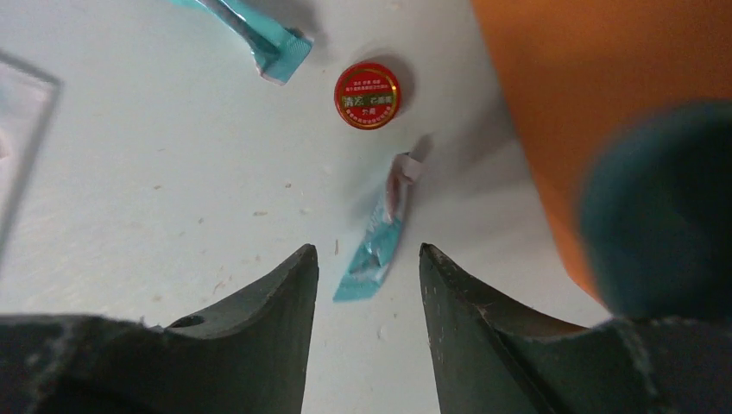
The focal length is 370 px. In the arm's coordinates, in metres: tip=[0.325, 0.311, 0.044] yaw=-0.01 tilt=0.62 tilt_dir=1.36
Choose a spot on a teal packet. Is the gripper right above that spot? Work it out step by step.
Teal packet: pixel (364, 276)
Where the gripper would land: (362, 237)
Error right in the picture ~ 0.000 m
Error up in the picture ~ -0.019 m
Picture right, in the arm's axes = (cos(yaw), sin(yaw)) = (cos(-0.01), sin(-0.01)) = (1.000, -0.010)
Picture up, in the arm's axes = (-sin(yaw), cos(yaw)) = (0.010, 1.000)
Move = error right * picture right + error up * picture up = 0.000 * (1.000, -0.010) + (-0.019) * (0.010, 1.000) = (0.000, -0.019) m
New position = tip + move = (0.325, 0.311) + (0.000, -0.019) = (0.325, 0.292) m
Distance to move = sqrt(0.000**2 + (-0.019)**2) = 0.019 m
Lined up (within 0.02 m)? 0.019 < 0.02, so yes
